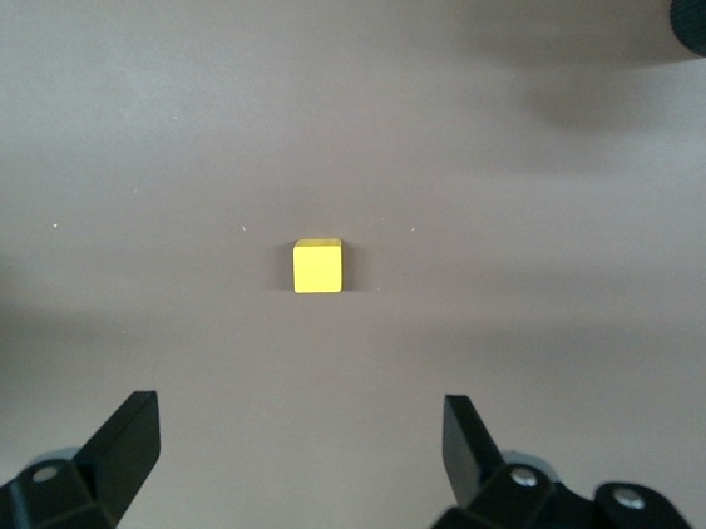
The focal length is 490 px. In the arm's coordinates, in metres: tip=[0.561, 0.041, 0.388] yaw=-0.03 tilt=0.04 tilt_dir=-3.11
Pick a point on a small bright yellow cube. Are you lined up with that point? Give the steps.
Small bright yellow cube: at (317, 266)
Where the gripper would land: (338, 247)
Offset right in the image ≈ -0.022 m
Offset up in the image ≈ -0.020 m
Image right, in the arm's axes = (cos(yaw), sin(yaw)) = (cos(-0.03), sin(-0.03)) = (1.000, -0.030)
Image up, in the arm's axes = (-sin(yaw), cos(yaw)) = (0.030, 1.000)
Move = offset right × image right + offset up × image up = -0.022 × (1.000, -0.030) + (-0.020) × (0.030, 1.000) = (-0.023, -0.019) m
Target = tip + move = (0.561, 0.041) + (-0.023, -0.019) = (0.538, 0.022) m
Distance to move = √((-0.023)² + (-0.019)²) = 0.030 m
Lined up (within 0.02 m)? 0.030 ≥ 0.02, so no
